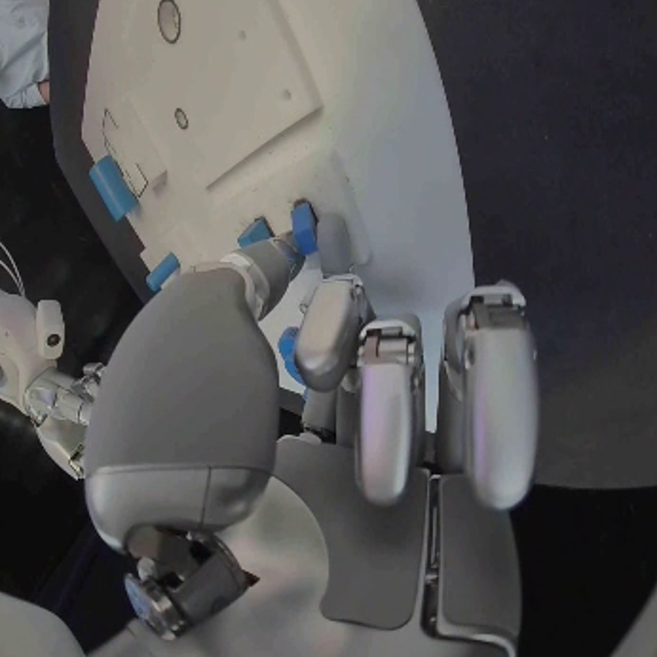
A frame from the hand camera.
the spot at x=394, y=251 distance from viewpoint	13.0 cm
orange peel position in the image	Orange peel not visible
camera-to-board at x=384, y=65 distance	7.7 cm
